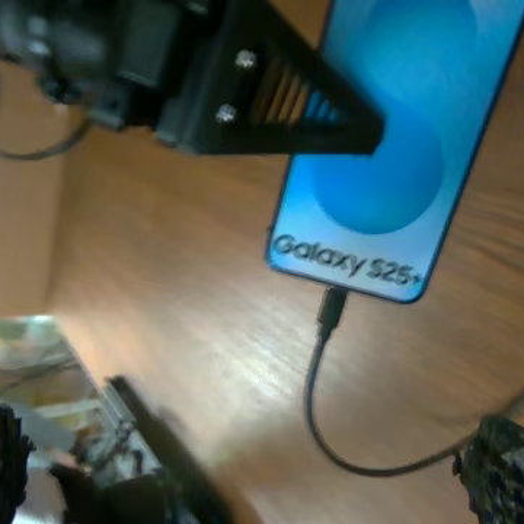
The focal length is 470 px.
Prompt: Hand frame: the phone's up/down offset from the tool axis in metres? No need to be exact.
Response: Up: 0.07 metres

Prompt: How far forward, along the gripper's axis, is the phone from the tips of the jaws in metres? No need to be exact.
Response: 0.14 metres

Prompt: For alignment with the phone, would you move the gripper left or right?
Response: Right

